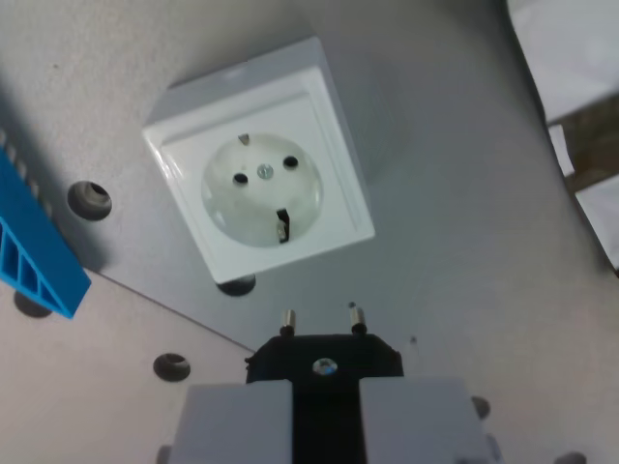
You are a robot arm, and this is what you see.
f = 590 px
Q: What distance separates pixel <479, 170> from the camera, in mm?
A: Somewhere near 243mm.
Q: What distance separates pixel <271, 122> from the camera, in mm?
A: Somewhere near 182mm.
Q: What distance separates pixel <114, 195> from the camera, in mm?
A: Somewhere near 246mm.
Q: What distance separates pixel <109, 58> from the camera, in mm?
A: Somewhere near 222mm.
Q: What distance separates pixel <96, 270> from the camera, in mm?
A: Somewhere near 262mm.
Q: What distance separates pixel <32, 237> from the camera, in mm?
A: Somewhere near 227mm.
